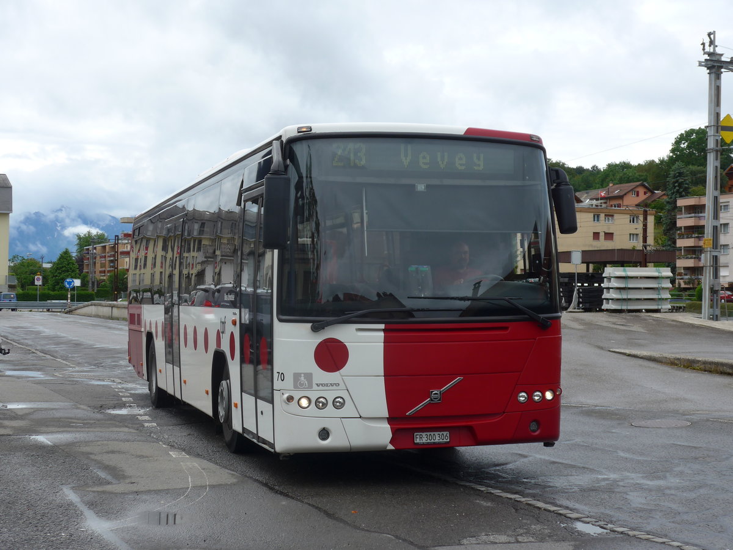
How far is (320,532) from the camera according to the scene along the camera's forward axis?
6008 millimetres

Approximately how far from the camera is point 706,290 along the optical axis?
3562 centimetres

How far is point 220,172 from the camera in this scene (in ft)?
32.9

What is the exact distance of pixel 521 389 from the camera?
7.57 meters

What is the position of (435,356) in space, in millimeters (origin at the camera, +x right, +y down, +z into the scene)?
(545, 641, 7293)

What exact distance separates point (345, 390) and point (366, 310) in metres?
0.65

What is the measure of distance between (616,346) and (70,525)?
68.8 feet

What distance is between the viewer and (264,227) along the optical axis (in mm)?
7090

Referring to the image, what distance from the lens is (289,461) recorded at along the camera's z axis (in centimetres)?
893

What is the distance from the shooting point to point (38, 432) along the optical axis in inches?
417

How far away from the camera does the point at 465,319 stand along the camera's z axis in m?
7.37

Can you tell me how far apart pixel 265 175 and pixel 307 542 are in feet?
11.0

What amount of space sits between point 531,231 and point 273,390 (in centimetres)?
248

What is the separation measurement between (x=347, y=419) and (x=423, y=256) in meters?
1.41

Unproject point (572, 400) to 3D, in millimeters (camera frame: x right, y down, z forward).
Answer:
(3309, 2015, 14898)

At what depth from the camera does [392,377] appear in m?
7.22

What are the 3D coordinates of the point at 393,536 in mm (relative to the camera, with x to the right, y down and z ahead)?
(169, 1664, 5914)

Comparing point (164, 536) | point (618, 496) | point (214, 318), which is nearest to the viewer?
point (164, 536)

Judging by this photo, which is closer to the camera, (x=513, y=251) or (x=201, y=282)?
(x=513, y=251)

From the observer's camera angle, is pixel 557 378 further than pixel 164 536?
Yes

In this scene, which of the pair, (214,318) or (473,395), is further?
(214,318)

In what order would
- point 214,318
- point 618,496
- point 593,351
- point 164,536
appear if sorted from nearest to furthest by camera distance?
point 164,536, point 618,496, point 214,318, point 593,351

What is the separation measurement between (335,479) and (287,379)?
124 centimetres
